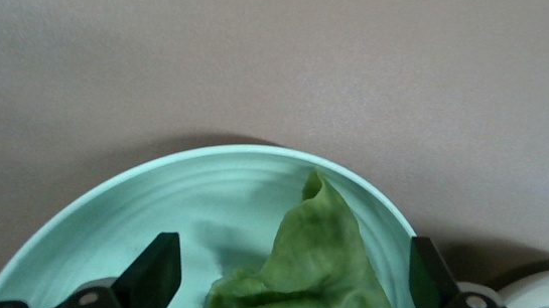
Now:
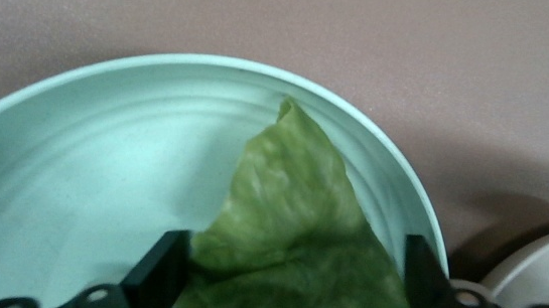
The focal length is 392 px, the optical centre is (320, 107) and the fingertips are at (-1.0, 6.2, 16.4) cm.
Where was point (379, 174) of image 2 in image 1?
[382, 224]
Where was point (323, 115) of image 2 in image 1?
[341, 184]
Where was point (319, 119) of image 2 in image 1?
[338, 187]
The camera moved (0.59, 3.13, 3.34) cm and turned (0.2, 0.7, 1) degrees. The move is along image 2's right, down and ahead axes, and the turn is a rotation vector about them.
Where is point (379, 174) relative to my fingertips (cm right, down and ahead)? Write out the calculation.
Match in image 1: (382, 224)
Lens distortion: small
Corrected for the turn = (382, 224) rotated by (-0.2, -0.7, -1) degrees = (379, 224)
Disparity in y = 224 − 174 = 50 px
Pixels from centre = 224 − 107 = 117 px
Depth = (focal length × move down − pixels from centre × move ahead) ÷ disparity = (392 × 3.13 − 117 × 3.34) ÷ 50 = (1226.96 − 390.78) ÷ 50 = 836.18 ÷ 50 = 16.7 cm
Right of the camera = (x − centre x) × depth ÷ focal length = (379 − 320) × 16.7 ÷ 392 = 2.5 cm
Down from the camera = (y − centre y) × depth ÷ focal length = (174 − 107) × 16.7 ÷ 392 = 2.9 cm
From the fingertips = (right, down, depth) − fingertips = (2.5, 2.9, 16.7) − (-1.0, 6.2, 16.4) = (3.5, -3.3, 0.3) cm
Would the fingertips close on that exact spot? no
